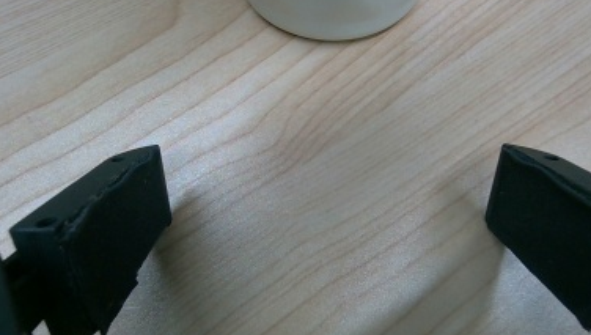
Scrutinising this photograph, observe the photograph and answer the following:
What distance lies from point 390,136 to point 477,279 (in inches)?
1.88

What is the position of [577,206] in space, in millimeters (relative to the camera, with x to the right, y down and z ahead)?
(53, 7, 62)

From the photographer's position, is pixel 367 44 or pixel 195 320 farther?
pixel 367 44

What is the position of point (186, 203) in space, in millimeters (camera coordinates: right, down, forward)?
(-32, 11, 100)

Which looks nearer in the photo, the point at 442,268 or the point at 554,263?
the point at 554,263

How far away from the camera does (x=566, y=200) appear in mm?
64

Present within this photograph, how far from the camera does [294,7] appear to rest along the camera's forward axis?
0.110 meters

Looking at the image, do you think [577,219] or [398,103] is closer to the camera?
[577,219]

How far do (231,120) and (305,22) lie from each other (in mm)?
41

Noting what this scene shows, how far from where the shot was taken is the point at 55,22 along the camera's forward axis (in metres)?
0.126

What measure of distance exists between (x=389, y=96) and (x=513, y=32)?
5.7cm

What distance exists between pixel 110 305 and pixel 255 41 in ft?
0.306

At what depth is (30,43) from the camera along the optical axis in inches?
4.84

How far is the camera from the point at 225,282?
0.302ft

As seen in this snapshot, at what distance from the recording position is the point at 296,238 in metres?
0.096

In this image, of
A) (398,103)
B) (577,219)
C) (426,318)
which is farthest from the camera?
(398,103)

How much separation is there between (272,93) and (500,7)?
95 mm

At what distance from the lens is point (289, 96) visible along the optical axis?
0.372 ft

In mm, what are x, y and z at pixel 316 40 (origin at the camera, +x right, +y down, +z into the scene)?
(8, -46, 122)

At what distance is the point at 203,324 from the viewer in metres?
0.088

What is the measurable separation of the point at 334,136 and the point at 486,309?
2.52 inches

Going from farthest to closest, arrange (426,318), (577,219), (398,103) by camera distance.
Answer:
(398,103), (426,318), (577,219)

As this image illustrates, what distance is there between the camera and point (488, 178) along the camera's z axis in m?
0.102
